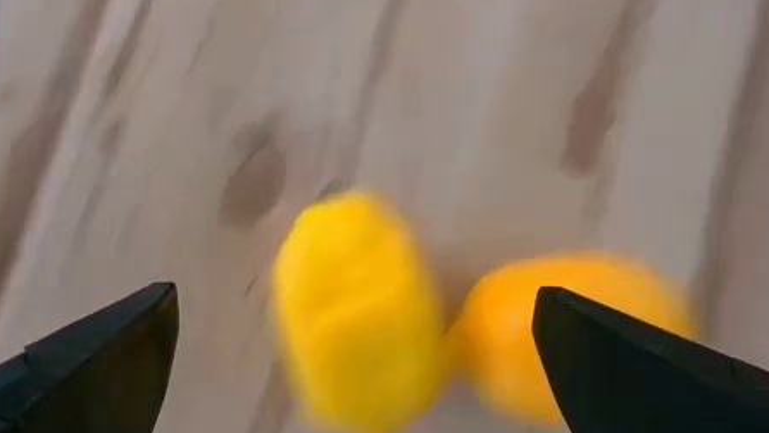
Would the horizontal pixel coordinate of the centre be larger than that of the orange-yellow fruit at column 607, row 278?
A) yes B) no
B
Suppose the yellow lemon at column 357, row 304 gets packed so it sits right over the orange-yellow fruit at column 607, row 278. In the photo, does the yellow lemon move right or left?
A) left B) right
B
